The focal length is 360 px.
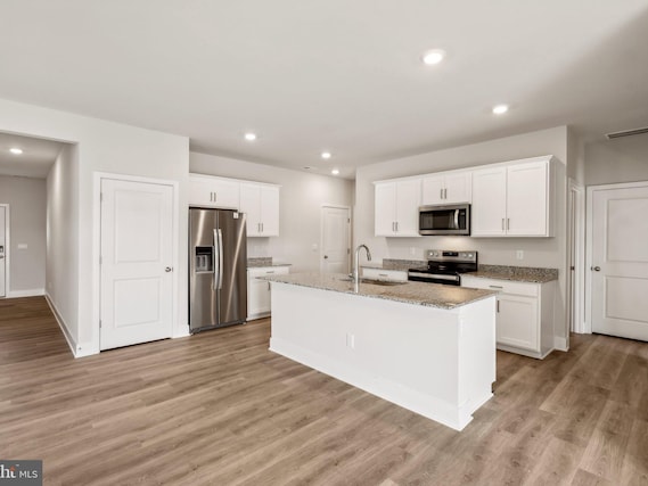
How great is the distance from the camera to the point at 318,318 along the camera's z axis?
11.5 ft

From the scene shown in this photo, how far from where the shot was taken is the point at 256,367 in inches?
141

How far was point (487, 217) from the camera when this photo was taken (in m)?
4.37

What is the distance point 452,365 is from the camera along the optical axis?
2494 millimetres

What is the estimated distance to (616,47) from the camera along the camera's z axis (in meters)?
2.39

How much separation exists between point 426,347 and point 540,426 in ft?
2.96

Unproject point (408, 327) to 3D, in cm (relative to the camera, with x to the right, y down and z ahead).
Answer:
(65, 65, 275)

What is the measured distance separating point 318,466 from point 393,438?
551 millimetres

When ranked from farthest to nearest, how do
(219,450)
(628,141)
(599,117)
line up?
1. (628,141)
2. (599,117)
3. (219,450)

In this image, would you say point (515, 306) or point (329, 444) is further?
point (515, 306)

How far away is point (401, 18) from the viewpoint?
7.00ft

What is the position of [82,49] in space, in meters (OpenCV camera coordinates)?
(-1.69, -1.35, 2.53)

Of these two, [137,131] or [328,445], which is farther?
[137,131]

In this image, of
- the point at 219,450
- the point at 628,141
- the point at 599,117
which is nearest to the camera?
the point at 219,450

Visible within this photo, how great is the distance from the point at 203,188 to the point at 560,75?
4.31 m

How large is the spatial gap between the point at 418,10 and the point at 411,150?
127 inches

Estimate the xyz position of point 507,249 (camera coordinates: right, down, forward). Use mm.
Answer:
(2317, 86, 4521)

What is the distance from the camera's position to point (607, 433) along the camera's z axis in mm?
2367

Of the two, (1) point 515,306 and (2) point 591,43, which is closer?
(2) point 591,43

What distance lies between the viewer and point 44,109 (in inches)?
145

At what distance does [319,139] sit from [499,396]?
137 inches

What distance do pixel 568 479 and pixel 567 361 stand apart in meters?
2.19

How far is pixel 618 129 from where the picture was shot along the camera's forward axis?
13.4ft
